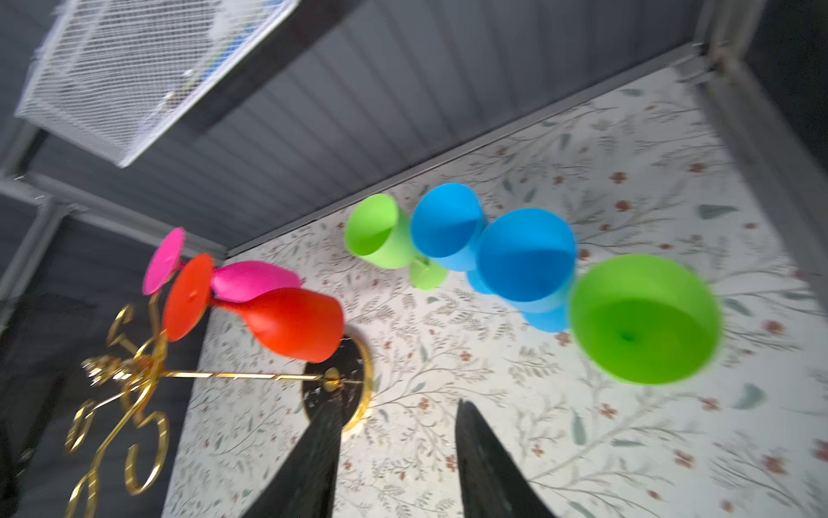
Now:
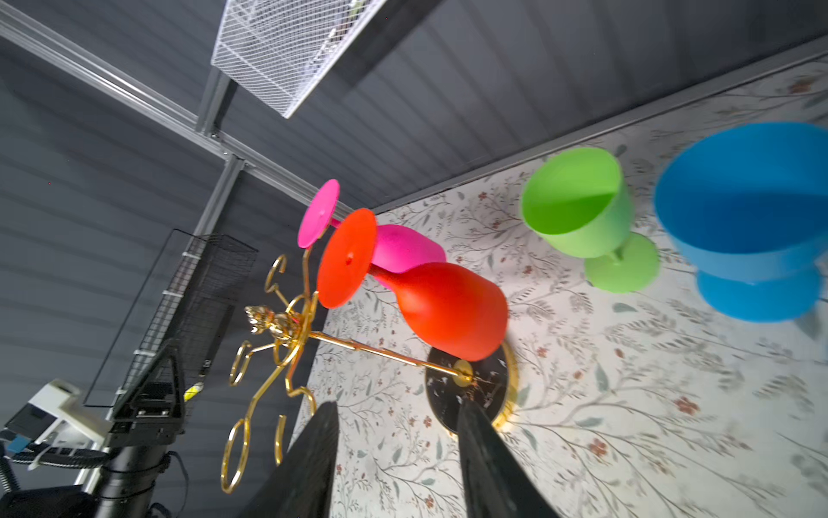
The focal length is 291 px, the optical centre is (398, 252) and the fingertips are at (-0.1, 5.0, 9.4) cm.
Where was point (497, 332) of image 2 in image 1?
[335, 336]
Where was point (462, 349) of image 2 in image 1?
[309, 354]
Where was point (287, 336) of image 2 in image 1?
[137, 379]
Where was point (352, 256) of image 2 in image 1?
[195, 293]
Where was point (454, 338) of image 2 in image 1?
[298, 348]
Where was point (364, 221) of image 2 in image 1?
[202, 264]
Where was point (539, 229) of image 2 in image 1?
[357, 252]
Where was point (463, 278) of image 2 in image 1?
[303, 296]
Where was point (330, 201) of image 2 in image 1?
[175, 248]
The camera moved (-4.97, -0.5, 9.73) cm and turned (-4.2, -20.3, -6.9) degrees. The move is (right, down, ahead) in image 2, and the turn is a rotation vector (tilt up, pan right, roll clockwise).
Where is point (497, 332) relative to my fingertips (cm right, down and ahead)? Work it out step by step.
Same point in image 1: (335, 336)
Lens distortion: small
With the camera's turn undone = (335, 336) rotated by (4.2, 20.3, 6.9) degrees = (431, 310)
Shift in x = 431 − 497 = -66 px
Pixels from centre = 431 − 398 = 33 px
Depth = (focal length × move right − pixels from centre × move ahead) / shift = (291 × (-4.97) − 33 × 9.73) / (-66) = (-1446.27 − 321.09) / (-66) = -1767.36 / (-66) = 26.8 cm
Right of the camera ≈ 9.2 cm
Down from the camera ≈ 6.9 cm
Offset = (right, down, depth) − fingertips = (9.2, 6.9, 26.8) − (-0.1, 5.0, 9.4) = (9.3, 1.9, 17.4) cm
Would the fingertips close on that exact spot? no
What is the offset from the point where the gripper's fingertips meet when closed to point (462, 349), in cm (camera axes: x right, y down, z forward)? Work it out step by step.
Same point in image 1: (309, 354)
Lens distortion: small
With the camera's turn undone = (309, 354) rotated by (4.2, 20.3, 6.9) degrees = (406, 322)
Shift in x = 406 − 462 = -56 px
Pixels from centre = 406 − 398 = 8 px
Depth = (focal length × move right − pixels from centre × move ahead) / shift = (291 × (-4.97) − 8 × 9.73) / (-56) = (-1446.27 − 77.84) / (-56) = -1524.11 / (-56) = 27.2 cm
Right of the camera ≈ 6.1 cm
Down from the camera ≈ 8.5 cm
Offset = (right, down, depth) − fingertips = (6.1, 8.5, 27.2) − (-0.1, 5.0, 9.4) = (6.2, 3.5, 17.8) cm
Would the fingertips close on that exact spot? no
